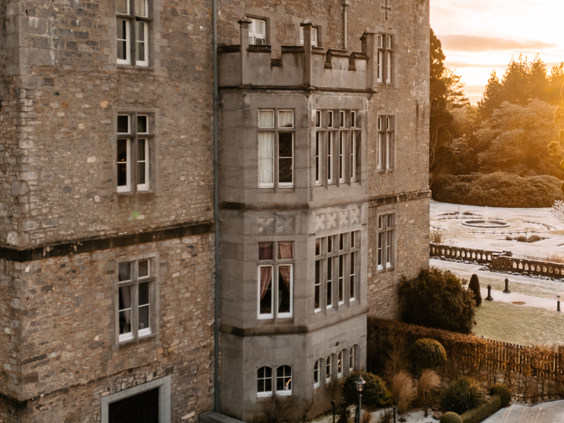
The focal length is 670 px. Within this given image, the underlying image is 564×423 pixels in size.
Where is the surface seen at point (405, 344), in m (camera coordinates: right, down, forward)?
(4.43, 4.73, 23.69)

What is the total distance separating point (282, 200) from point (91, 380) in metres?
6.80

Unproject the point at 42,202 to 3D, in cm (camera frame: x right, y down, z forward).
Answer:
(-535, -23, 1560)

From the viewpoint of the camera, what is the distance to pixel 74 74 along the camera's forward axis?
15936 millimetres

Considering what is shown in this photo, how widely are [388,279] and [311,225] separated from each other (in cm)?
853

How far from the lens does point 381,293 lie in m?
26.6

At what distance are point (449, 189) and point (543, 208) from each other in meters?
10.9

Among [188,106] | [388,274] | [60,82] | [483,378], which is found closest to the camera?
[60,82]

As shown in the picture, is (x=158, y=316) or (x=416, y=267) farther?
(x=416, y=267)

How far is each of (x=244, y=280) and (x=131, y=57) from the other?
6840mm

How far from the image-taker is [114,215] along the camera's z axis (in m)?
17.0

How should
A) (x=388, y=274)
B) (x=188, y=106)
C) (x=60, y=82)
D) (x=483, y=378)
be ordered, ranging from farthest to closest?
1. (x=388, y=274)
2. (x=483, y=378)
3. (x=188, y=106)
4. (x=60, y=82)

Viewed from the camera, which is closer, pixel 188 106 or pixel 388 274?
pixel 188 106

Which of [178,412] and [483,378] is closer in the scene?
[178,412]

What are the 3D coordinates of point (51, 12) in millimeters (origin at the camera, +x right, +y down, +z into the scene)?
(-5185, -4525, 15430)

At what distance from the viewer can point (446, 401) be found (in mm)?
20543

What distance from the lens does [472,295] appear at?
2714 cm

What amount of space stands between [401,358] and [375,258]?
170 inches

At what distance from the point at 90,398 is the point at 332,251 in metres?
7.88

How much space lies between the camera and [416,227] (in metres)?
28.2

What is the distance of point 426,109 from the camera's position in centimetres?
2817

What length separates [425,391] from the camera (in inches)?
812

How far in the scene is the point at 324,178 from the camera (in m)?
20.0
